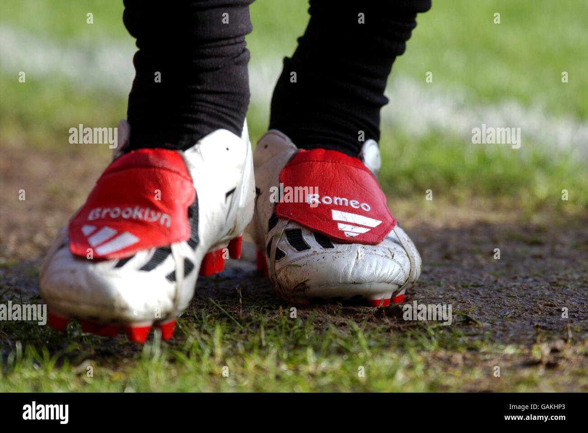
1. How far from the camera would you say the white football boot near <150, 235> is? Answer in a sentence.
The camera is 694 mm from the white football boot near <150, 235>.
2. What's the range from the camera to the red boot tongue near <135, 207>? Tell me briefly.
708 mm, roughly.
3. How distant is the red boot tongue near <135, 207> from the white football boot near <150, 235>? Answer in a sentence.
That's roughly 28 mm.
